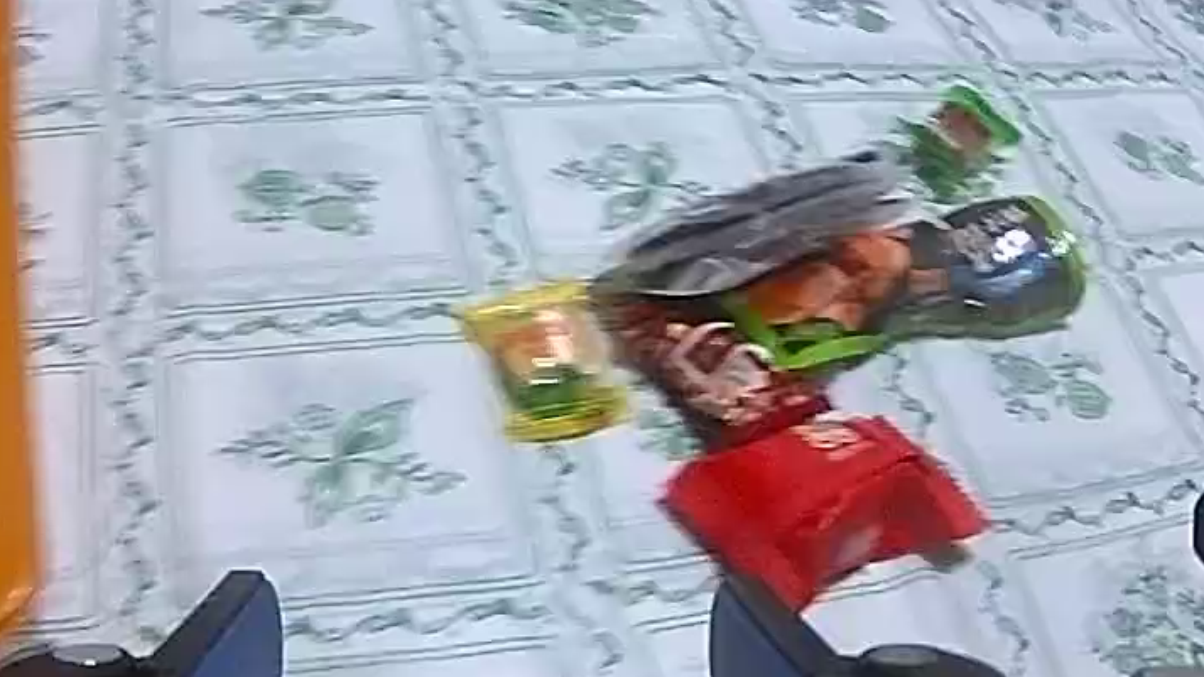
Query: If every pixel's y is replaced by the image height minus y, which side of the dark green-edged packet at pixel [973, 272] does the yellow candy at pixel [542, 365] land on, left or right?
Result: left
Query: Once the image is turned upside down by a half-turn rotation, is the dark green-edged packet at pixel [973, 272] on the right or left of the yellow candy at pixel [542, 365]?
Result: left
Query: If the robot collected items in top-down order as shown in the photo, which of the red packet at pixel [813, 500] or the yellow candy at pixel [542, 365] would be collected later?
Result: the red packet
